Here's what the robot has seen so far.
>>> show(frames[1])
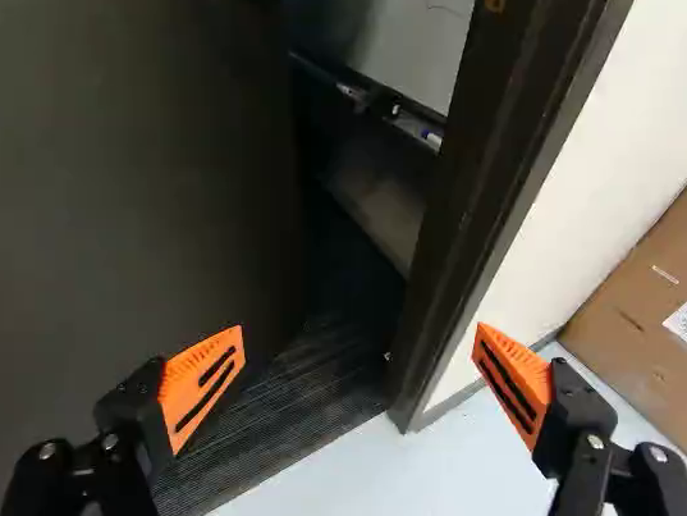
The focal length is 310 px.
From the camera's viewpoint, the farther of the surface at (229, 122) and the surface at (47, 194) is the surface at (229, 122).
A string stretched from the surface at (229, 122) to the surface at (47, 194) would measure 28.9 centimeters.
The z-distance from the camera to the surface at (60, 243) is 43.5 centimeters.
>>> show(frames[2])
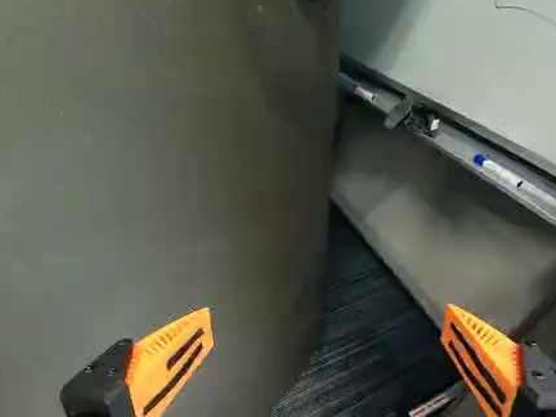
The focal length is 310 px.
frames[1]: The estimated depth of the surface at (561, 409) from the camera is 11.0 centimeters.
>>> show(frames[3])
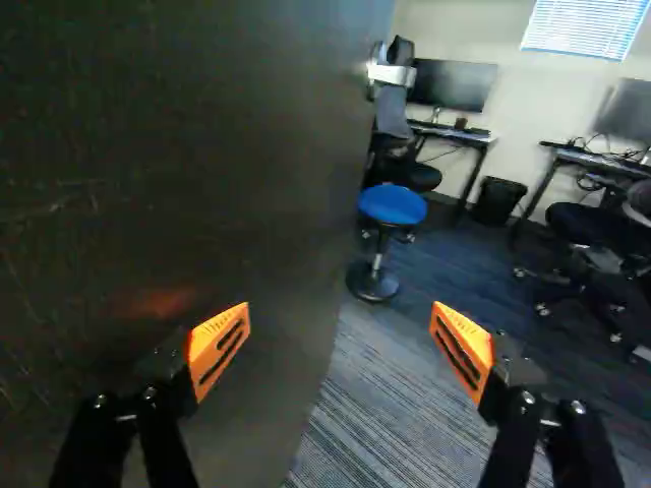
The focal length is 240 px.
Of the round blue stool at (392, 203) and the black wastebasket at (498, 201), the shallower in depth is the round blue stool.
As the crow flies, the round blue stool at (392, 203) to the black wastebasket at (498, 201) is 179.7 centimeters.
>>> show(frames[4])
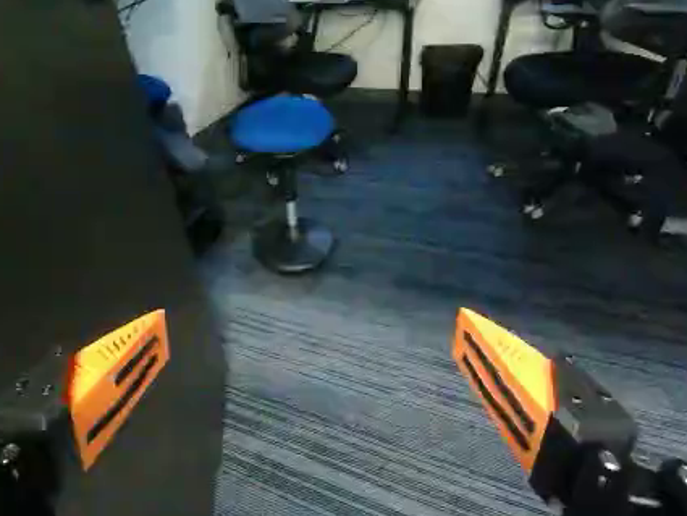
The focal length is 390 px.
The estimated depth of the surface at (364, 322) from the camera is 128.8 centimeters.
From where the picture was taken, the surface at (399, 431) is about 102.4 centimeters away.
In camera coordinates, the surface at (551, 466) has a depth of 12.6 centimeters.
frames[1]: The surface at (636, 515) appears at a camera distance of 9.3 centimeters.
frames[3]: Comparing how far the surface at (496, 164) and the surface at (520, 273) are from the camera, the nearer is the surface at (520, 273).
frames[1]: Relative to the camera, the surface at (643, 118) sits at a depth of 40.2 centimeters.
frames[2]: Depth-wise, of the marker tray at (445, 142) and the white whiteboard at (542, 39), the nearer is the white whiteboard.
